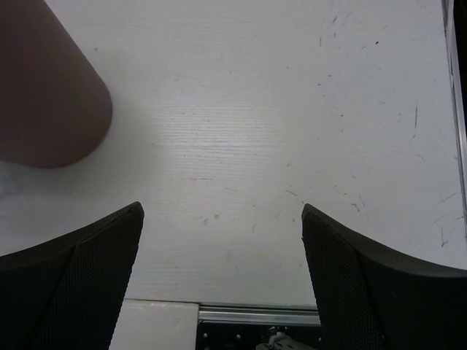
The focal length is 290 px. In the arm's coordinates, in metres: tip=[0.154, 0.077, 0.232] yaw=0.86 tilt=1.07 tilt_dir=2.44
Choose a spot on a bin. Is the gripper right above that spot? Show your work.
Bin: pixel (44, 88)
Where the gripper would land: (229, 224)
Offset right in the image ≈ -0.158 m
Offset up in the image ≈ 0.109 m
Image right, in the arm's axes = (cos(yaw), sin(yaw)) = (cos(0.86), sin(0.86)) = (0.652, 0.758)
Image up, in the arm's axes = (-sin(yaw), cos(yaw)) = (-0.758, 0.652)
Move = offset right × image right + offset up × image up = -0.158 × (0.652, 0.758) + 0.109 × (-0.758, 0.652) = (-0.186, -0.049) m
New position = tip + move = (0.154, 0.077) + (-0.186, -0.049) = (-0.032, 0.028) m
Length of the move = √((-0.186)² + (-0.049)²) = 0.192 m
Lined up (within 0.02 m)? 0.192 ≥ 0.02, so no
